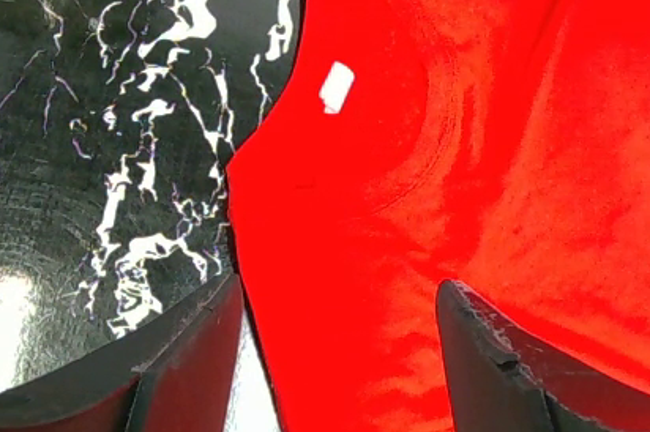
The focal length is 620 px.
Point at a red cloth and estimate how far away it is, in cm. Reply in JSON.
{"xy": [590, 125], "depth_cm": 44.1}
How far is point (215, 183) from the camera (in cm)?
35.2
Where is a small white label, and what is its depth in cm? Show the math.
Position in the image: (338, 82)
Opposite edges: (325, 110), (347, 66)
Size in the image = √((347 - 325)² + (110 - 66)²) = 49 px
Physical size ≈ 3.2 cm
Depth = focal length · physical size / size in the image = 620 · 3.2 / 49 = 40.5 cm
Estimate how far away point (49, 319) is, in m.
0.32
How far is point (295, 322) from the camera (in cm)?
35.3
